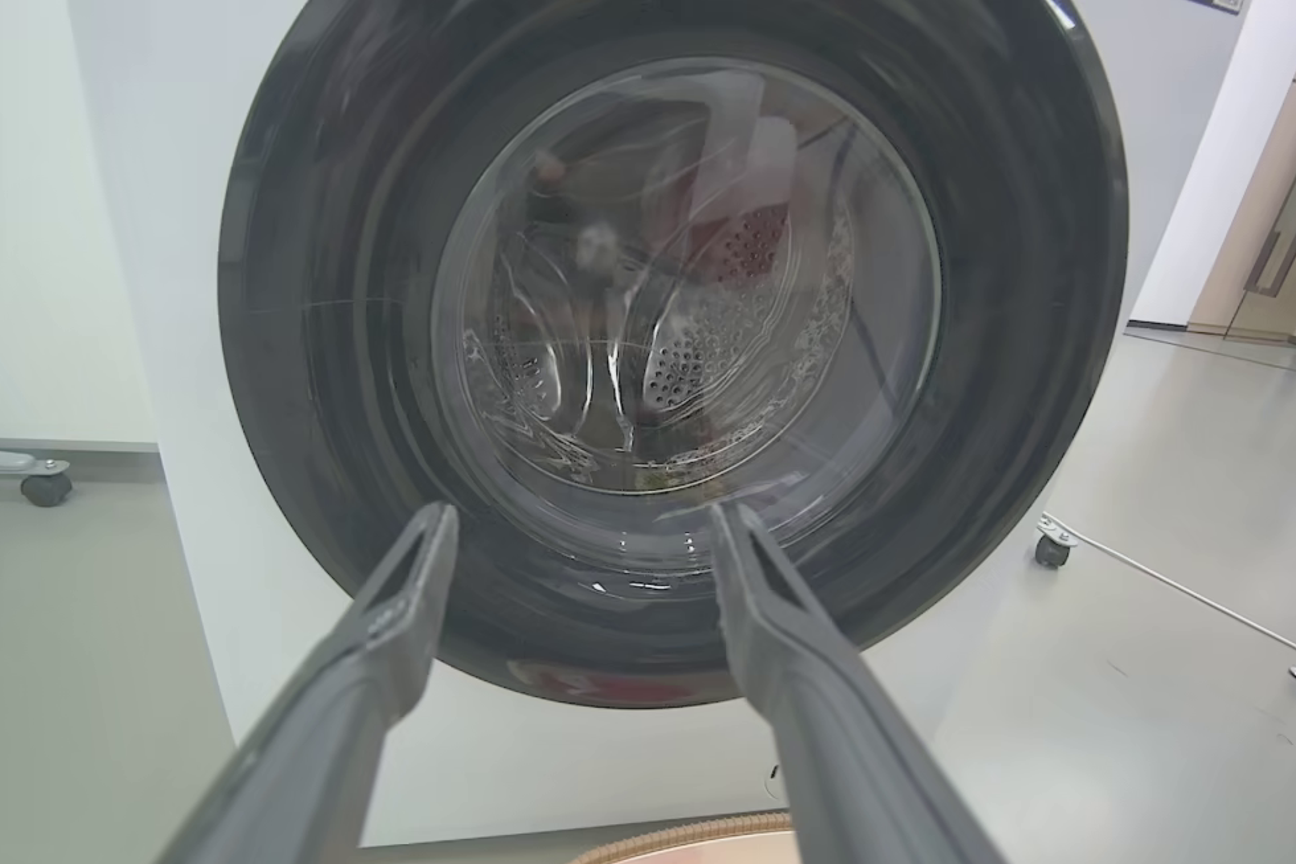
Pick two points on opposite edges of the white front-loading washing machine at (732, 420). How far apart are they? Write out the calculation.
Physical span: about 55.6 cm
Edge pixels: (158, 420), (1078, 420)
Span in pixels = 1078 - 158 = 920 px
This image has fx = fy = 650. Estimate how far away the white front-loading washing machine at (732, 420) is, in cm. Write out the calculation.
Depth = focal length * physical span / span in pixels = 650 * 55.6 / 920 = 39.3 cm
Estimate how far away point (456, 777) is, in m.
0.535
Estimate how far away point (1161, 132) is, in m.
0.337
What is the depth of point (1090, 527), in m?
1.286
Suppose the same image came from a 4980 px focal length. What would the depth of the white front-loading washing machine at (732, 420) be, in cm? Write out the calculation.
Depth = focal length * physical span / span in pixels = 4980 * 55.6 / 920 = 301.0 cm
